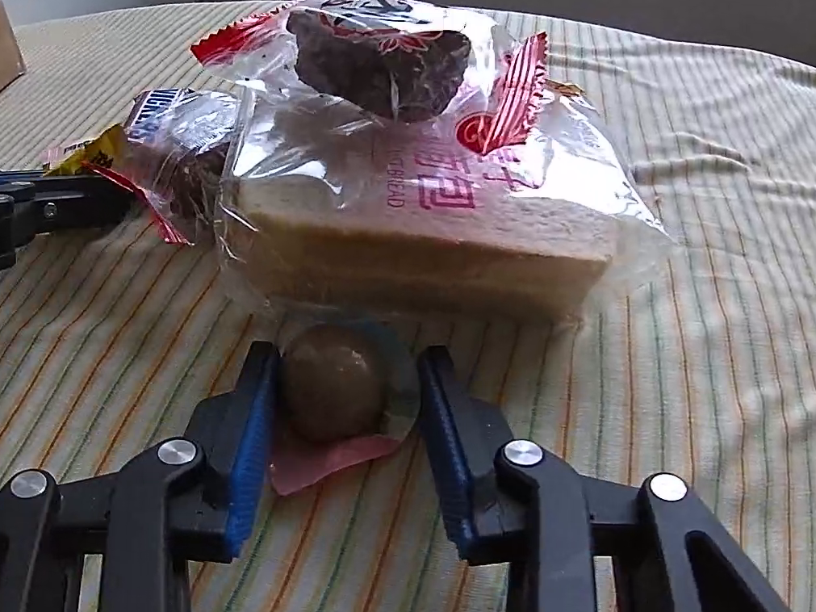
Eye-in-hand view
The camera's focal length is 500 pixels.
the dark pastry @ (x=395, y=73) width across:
1.9 centimeters
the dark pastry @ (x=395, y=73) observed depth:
10.2 centimeters
